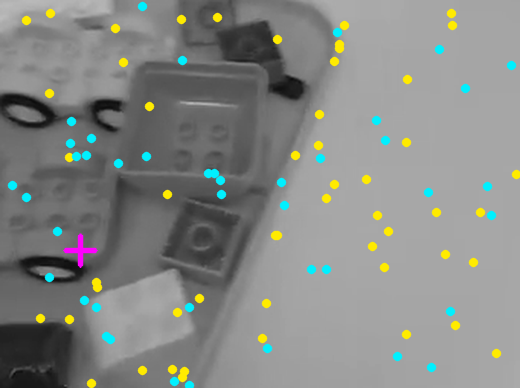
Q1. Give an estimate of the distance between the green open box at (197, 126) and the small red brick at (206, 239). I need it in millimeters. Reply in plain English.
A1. They're about 61 mm apart.

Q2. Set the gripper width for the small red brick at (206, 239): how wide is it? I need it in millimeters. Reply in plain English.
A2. Probably around 34 mm.

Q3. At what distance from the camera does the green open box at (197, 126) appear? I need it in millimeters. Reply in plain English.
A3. That's 303 mm.

